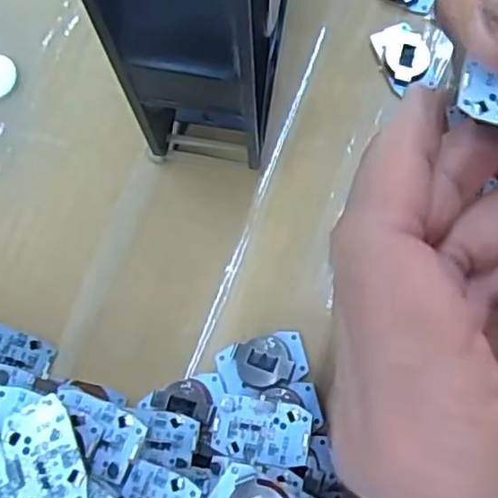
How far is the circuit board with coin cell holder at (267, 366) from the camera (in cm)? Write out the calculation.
Edges: (218, 374), (305, 352)
Physical size ~ 3.1 cm
Apparent size = sqrt((305 - 218)**2 + (374 - 352)**2) = 90 px
Focal length ~ 640 px
Depth = focal length * physical size / apparent size = 640 * 3.1 / 90 = 22.0 cm
